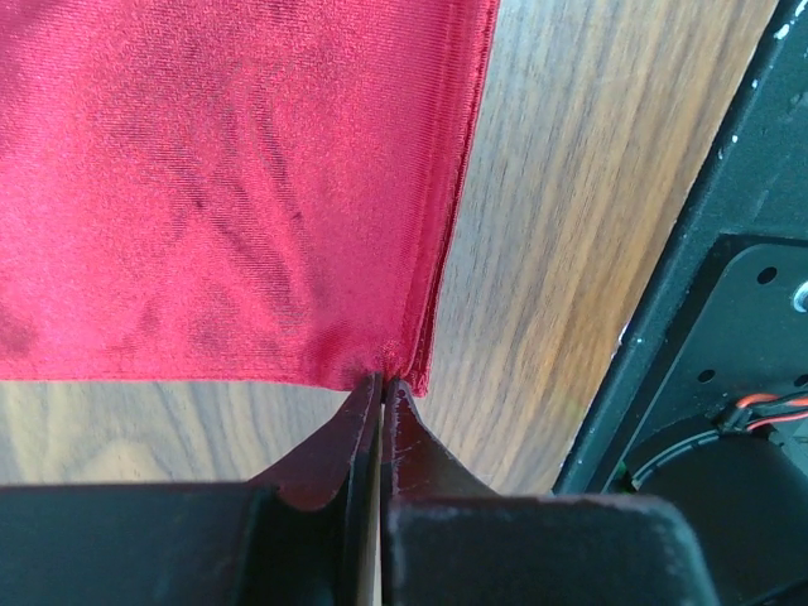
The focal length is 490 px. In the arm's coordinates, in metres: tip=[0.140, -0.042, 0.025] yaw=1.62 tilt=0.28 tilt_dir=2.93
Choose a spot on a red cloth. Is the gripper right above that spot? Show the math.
Red cloth: pixel (231, 173)
Where the gripper would land: (383, 359)
Error right in the image ≈ -0.038 m
Error up in the image ≈ 0.061 m
Image right, in the arm's axes = (cos(yaw), sin(yaw)) = (cos(1.62), sin(1.62)) = (-0.049, 0.999)
Image up, in the arm's axes = (-sin(yaw), cos(yaw)) = (-0.999, -0.049)
Move = error right * image right + error up * image up = -0.038 * (-0.049, 0.999) + 0.061 * (-0.999, -0.049) = (-0.059, -0.041) m
New position = tip + move = (0.140, -0.042) + (-0.059, -0.041) = (0.081, -0.083) m
Length of the move = sqrt((-0.059)^2 + (-0.041)^2) = 0.072 m
Lined up (within 0.02 m)? 0.072 >= 0.02, so no
